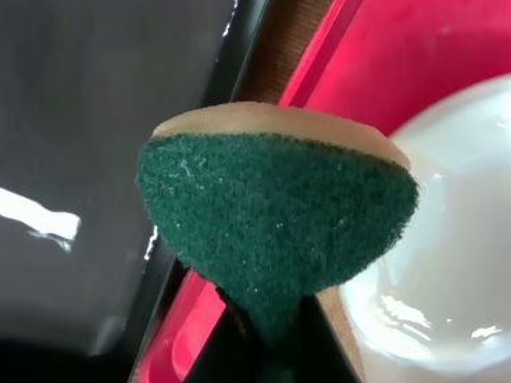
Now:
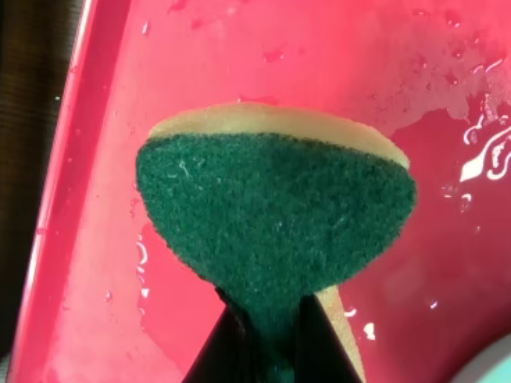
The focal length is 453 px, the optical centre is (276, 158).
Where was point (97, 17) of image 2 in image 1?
[338, 17]
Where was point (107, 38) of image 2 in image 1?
[335, 37]
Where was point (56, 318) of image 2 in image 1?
[204, 286]
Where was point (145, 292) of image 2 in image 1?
hidden
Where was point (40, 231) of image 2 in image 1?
hidden
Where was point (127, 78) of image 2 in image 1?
[334, 76]
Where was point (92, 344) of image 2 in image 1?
hidden
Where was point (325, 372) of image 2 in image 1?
on the gripper
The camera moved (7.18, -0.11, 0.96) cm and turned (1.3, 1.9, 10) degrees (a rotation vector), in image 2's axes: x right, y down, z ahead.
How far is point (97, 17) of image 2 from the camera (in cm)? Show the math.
Match in image 1: (338, 17)
Lens distortion: small
Without the rotation = (338, 17) rotated by (-1.3, -1.9, -10) degrees = (298, 21)
Shift in x = 298 - 97 = 201 px
Pixels from centre = 298 - 276 = 22 px
Depth = (focal length * move right - pixels from centre * move ahead) / shift = (453 * 7.18 - 22 * 0.96) / 201 = (3252.54 - 21.12) / 201 = 3231.42 / 201 = 16.1 cm
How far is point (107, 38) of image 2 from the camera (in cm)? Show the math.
Match in image 1: (335, 37)
Lens distortion: small
Without the rotation = (335, 37) rotated by (-1.3, -1.9, -10) degrees = (299, 41)
Shift in x = 299 - 107 = 192 px
Pixels from centre = 299 - 276 = 23 px
Depth = (focal length * move right - pixels from centre * move ahead) / shift = (453 * 7.18 - 23 * 0.96) / 192 = (3252.54 - 22.08) / 192 = 3230.46 / 192 = 16.8 cm
